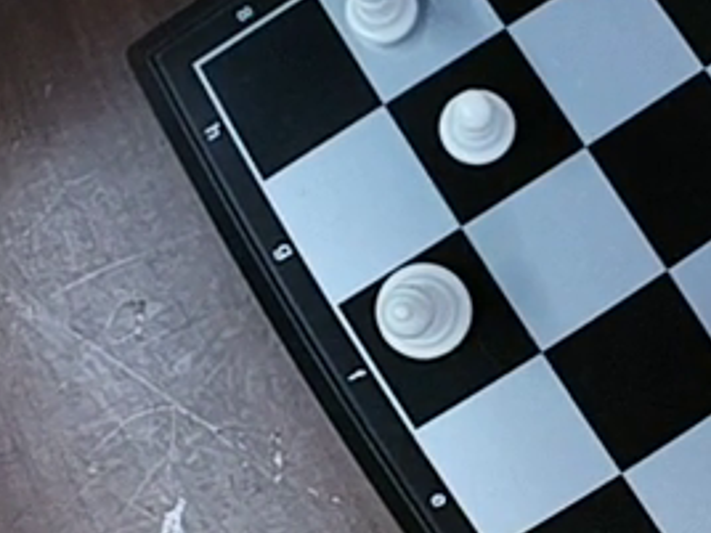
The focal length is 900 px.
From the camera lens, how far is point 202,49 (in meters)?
0.202

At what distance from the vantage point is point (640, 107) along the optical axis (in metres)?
0.183

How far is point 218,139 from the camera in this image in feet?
0.659

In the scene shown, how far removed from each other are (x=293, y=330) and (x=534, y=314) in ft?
0.171

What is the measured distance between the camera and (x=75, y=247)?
0.225 m

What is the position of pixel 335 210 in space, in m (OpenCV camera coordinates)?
(-0.004, -0.012, 0.195)

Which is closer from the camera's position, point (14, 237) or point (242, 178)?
point (242, 178)

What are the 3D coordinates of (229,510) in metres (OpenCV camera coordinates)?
(-0.032, 0.060, 0.217)

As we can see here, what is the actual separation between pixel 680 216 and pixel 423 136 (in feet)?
0.189

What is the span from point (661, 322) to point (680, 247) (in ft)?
0.053

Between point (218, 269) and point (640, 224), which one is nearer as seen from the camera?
point (640, 224)

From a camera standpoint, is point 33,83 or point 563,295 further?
point 33,83

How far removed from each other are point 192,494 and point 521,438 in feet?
0.275

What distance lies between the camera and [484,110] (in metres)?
0.183

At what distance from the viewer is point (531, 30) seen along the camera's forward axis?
18.7 centimetres

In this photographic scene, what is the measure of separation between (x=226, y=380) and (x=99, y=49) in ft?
0.297

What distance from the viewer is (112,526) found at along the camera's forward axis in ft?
0.732

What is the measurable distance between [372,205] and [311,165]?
0.053ft

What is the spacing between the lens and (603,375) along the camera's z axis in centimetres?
18.4

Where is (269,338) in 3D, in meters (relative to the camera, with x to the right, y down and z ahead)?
(-0.021, 0.017, 0.215)

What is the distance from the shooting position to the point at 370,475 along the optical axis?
19.5 centimetres
